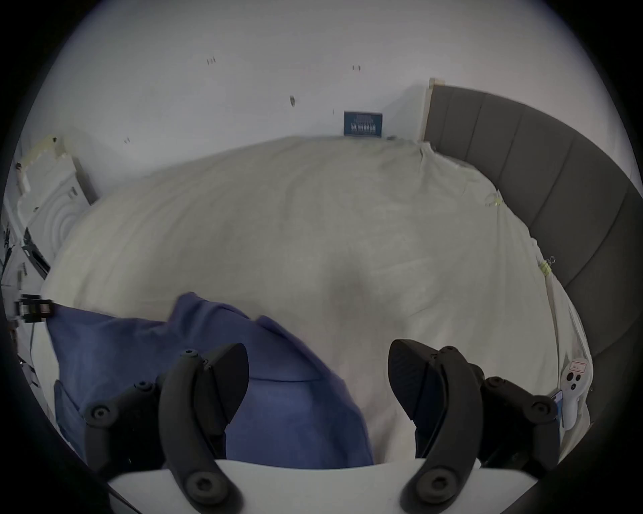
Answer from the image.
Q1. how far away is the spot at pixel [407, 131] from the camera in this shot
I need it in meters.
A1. 0.730 meters.

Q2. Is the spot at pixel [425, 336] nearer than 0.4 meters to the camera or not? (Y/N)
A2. Y.

